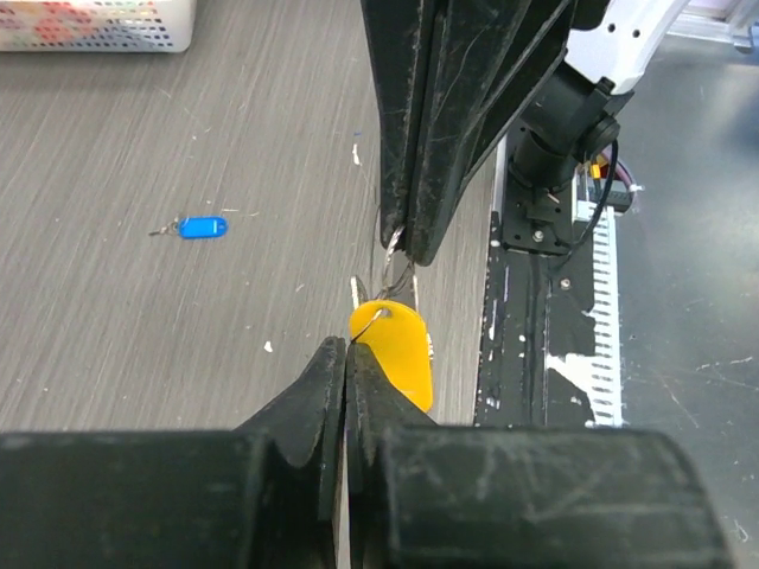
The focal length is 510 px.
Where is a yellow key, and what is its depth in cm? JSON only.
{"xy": [395, 337], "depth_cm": 14.4}
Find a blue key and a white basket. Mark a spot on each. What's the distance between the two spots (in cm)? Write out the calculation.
Blue key: pixel (199, 228), depth: about 51.4 cm
White basket: pixel (25, 24), depth: about 55.1 cm
Gap in the image plane: about 30.4 cm
Depth gap = 55.1 - 51.4 = 3.7 cm
Distance = sqrt(gap in the image plane^2 + depth gap^2) = sqrt(30.4^2 + 3.7^2) = 30.6 cm
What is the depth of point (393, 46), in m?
0.11
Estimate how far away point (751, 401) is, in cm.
45.5
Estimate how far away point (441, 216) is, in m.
0.14
